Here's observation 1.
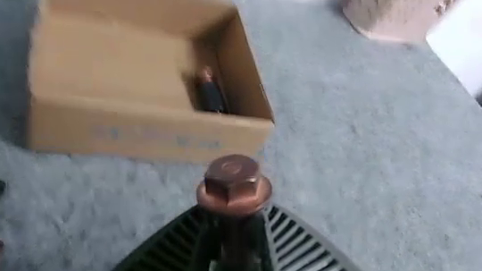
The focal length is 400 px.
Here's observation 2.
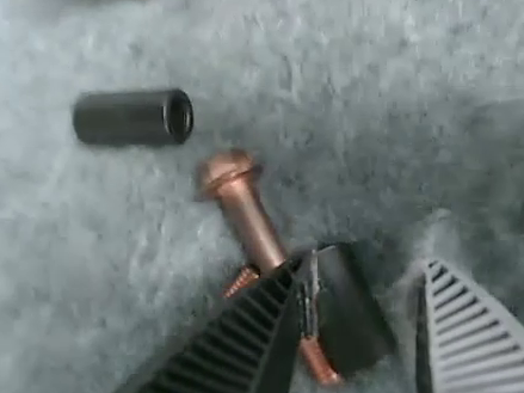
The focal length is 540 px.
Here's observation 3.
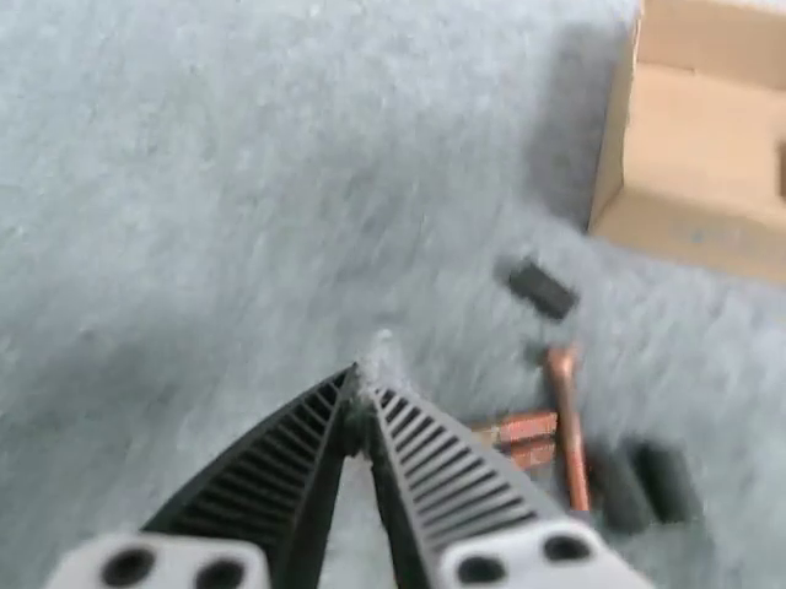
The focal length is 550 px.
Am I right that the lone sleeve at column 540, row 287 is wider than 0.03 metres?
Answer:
no
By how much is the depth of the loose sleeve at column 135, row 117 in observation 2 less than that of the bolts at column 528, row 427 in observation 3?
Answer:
0.07 metres
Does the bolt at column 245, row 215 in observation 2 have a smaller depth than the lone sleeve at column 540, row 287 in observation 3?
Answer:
yes
